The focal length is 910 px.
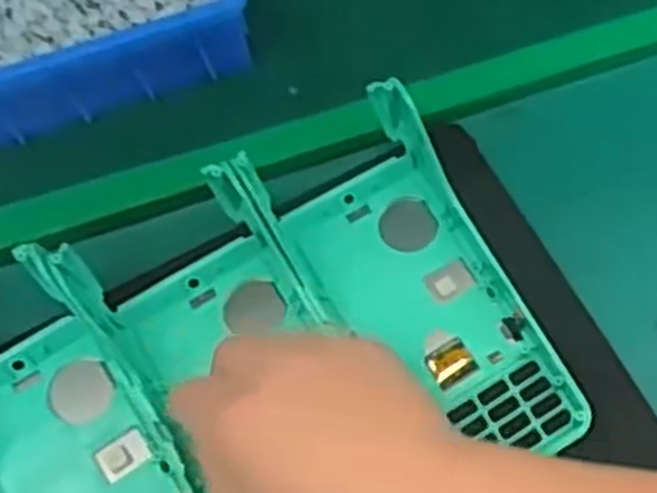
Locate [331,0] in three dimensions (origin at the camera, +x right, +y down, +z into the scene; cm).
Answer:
(0.3, -12.3, 46.3)

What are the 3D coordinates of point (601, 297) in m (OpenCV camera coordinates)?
(0.125, 0.024, 0.403)

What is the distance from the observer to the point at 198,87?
45.4cm

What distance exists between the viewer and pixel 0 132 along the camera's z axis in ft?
1.461

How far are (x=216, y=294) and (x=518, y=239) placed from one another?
0.450 feet

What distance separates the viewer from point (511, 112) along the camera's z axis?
44.3cm

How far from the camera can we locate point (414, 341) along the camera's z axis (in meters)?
0.396

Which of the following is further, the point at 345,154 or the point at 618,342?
the point at 345,154

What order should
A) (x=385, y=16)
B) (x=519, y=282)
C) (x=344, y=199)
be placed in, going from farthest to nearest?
(x=385, y=16) → (x=344, y=199) → (x=519, y=282)

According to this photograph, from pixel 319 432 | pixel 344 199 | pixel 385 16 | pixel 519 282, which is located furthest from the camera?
pixel 385 16

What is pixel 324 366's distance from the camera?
319 mm

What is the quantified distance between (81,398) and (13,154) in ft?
0.405

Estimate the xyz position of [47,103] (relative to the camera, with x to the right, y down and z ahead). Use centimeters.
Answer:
(-12.2, -6.4, 44.2)

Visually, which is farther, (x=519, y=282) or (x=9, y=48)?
(x=9, y=48)

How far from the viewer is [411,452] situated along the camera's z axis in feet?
0.993

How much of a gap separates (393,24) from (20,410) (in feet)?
0.830

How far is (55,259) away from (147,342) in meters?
0.053

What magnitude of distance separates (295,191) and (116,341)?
9.9 cm

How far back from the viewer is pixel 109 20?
0.440 meters

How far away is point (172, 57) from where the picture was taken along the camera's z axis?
0.442 m

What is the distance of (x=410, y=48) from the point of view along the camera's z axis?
48.8cm

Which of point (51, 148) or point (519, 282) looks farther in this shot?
point (51, 148)

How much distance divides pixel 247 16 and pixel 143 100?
65 millimetres
